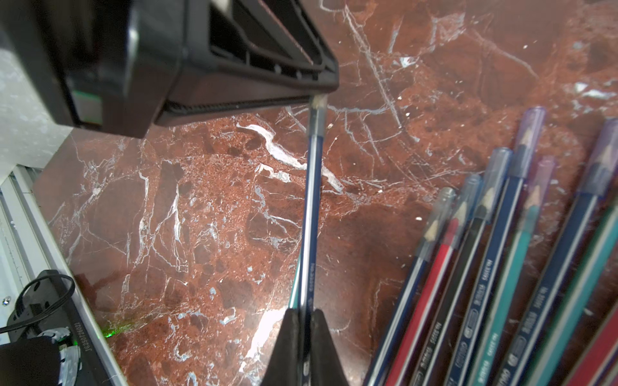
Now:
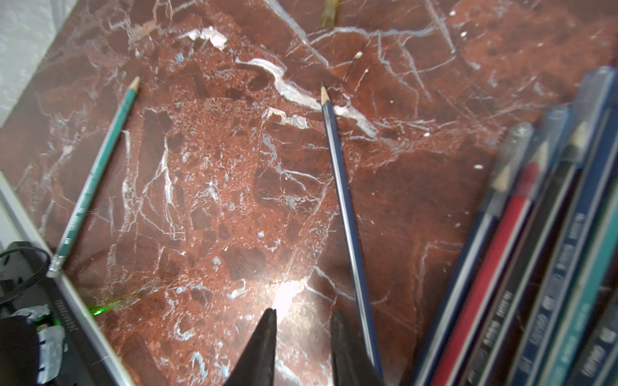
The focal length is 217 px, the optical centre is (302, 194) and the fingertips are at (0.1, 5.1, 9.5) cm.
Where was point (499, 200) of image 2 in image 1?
[428, 247]
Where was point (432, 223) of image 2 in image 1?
[384, 264]
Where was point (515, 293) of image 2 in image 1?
[444, 324]
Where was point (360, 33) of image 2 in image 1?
[332, 109]
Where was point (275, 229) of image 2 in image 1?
[261, 265]
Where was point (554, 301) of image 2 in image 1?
[472, 330]
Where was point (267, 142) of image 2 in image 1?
[258, 192]
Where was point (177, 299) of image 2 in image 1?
[178, 324]
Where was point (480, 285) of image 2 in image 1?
[416, 315]
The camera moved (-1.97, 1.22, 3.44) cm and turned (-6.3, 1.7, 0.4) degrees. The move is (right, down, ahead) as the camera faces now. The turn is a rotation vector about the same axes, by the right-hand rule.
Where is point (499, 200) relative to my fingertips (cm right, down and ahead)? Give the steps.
In image 1: (428, 247)
Lens distortion: small
With the camera's turn undone = (428, 247) rotated by (6.3, -1.7, -0.4) degrees = (417, 221)
Parallax in x = 417 − 499 = -82 px
Pixels from centre = 417 − 302 = 115 px
Depth = (focal length × move right − pixels from centre × move ahead) ÷ parallax = (217 × (-1.97) − 115 × 3.44) ÷ (-82) = (-427.49 − 395.6) ÷ (-82) = -823.09 ÷ (-82) = 10.0 cm
Right of the camera = (x − centre x) × depth ÷ focal length = (499 − 302) × 10.0 ÷ 217 = 9.1 cm
Down from the camera = (y − centre y) × depth ÷ focal length = (200 − 194) × 10.0 ÷ 217 = 0.3 cm
From the fingertips = (right, down, depth) − fingertips = (9.1, 0.3, 10.0) − (0.1, 5.1, 9.5) = (9.0, -4.8, 0.5) cm
Between the fingers? no
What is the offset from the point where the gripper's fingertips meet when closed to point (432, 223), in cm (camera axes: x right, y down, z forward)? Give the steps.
In image 1: (384, 264)
Lens distortion: small
With the camera's turn undone = (384, 264) rotated by (6.3, -1.7, -0.4) degrees = (375, 237)
Parallax in x = 375 − 432 = -57 px
Pixels from centre = 375 − 302 = 73 px
Depth = (focal length × move right − pixels from centre × move ahead) ÷ parallax = (217 × (-1.97) − 73 × 3.44) ÷ (-57) = (-427.49 − 251.12) ÷ (-57) = -678.61 ÷ (-57) = 11.9 cm
Right of the camera = (x − centre x) × depth ÷ focal length = (432 − 302) × 11.9 ÷ 217 = 7.1 cm
Down from the camera = (y − centre y) × depth ÷ focal length = (223 − 194) × 11.9 ÷ 217 = 1.6 cm
From the fingertips = (right, down, depth) − fingertips = (7.1, 1.6, 11.9) − (0.1, 5.1, 9.5) = (7.0, -3.5, 2.4) cm
Between the fingers? no
